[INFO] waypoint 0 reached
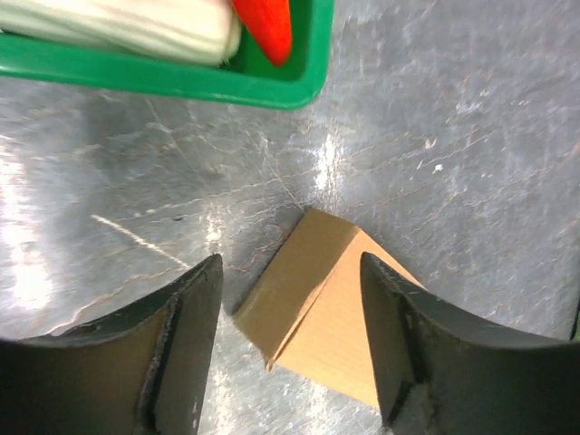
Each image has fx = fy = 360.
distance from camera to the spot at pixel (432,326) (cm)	7.6
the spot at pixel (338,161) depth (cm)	24.8
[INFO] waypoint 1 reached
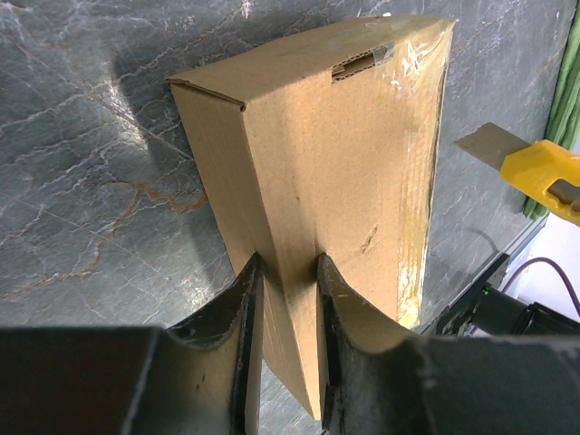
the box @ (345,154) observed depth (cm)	12.0
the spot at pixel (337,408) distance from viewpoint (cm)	6.5
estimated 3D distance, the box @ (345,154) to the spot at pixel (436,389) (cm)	9.6
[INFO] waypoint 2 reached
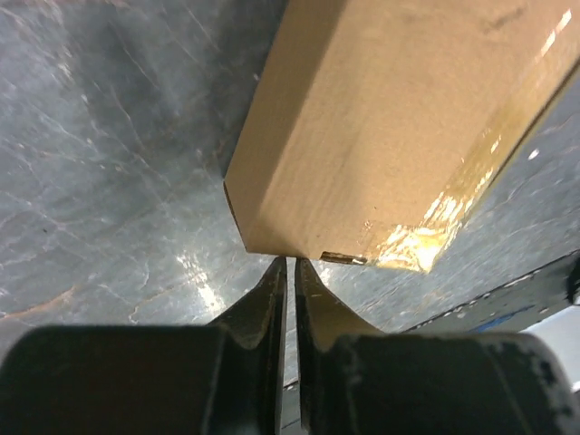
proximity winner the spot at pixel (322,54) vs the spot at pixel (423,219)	spot at pixel (322,54)
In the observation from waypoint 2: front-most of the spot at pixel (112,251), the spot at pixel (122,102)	spot at pixel (122,102)
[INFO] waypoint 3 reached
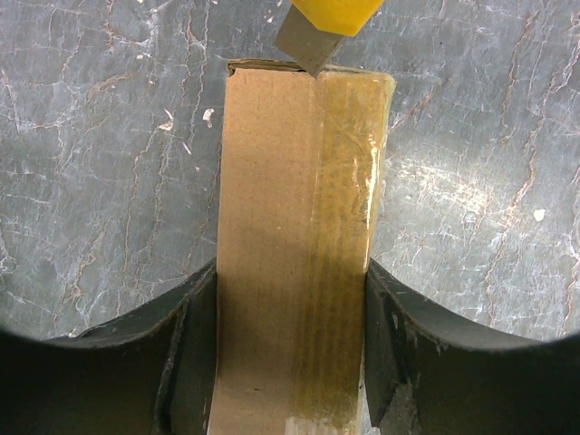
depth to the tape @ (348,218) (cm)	11.6
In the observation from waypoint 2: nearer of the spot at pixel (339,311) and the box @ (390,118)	spot at pixel (339,311)
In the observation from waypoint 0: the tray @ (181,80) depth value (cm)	12.9
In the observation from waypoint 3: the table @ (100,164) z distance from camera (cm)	21.0
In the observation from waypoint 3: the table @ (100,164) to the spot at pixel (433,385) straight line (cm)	21.2
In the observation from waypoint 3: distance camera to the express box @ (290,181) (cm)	11.6
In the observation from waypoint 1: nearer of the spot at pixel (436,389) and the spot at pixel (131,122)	spot at pixel (436,389)
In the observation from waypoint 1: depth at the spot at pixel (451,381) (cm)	3.1
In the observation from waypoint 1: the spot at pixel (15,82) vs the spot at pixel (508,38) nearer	spot at pixel (15,82)
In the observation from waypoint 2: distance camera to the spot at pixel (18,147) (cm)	12.7
